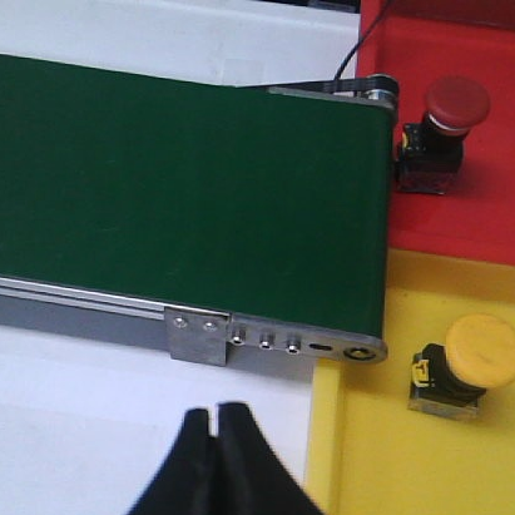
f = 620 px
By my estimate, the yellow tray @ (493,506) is 0.334 m from the camera.
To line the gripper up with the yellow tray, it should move 0.146 m to the right and 0.157 m down.
